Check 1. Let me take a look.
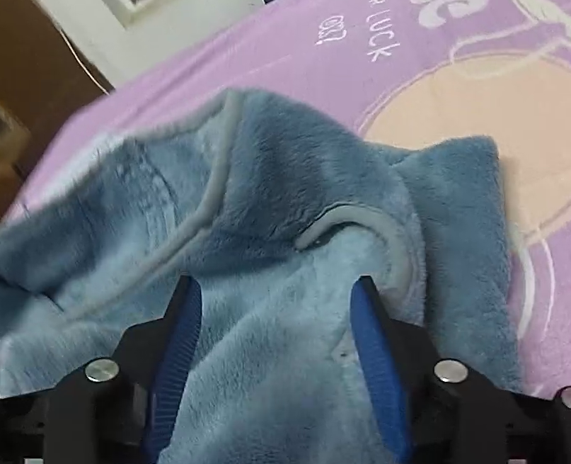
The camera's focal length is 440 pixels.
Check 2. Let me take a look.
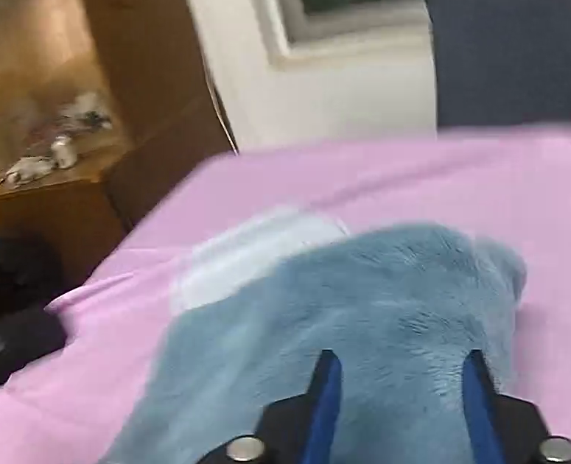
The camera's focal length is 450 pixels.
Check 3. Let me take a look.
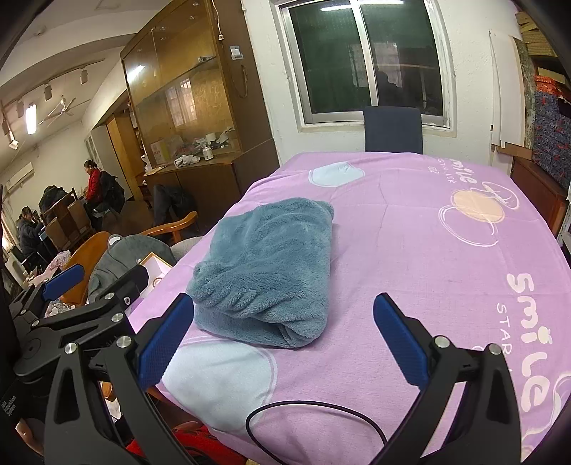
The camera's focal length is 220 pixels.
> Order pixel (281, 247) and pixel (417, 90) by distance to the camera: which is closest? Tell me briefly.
pixel (281, 247)
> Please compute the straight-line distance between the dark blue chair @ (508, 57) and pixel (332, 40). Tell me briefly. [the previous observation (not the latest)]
Around 0.5 meters.
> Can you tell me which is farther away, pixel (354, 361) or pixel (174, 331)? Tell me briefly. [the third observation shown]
That's pixel (354, 361).
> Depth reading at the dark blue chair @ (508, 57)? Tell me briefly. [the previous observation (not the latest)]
About 0.9 meters.
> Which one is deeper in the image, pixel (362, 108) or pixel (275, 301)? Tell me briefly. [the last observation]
Pixel (362, 108), it's more distant.
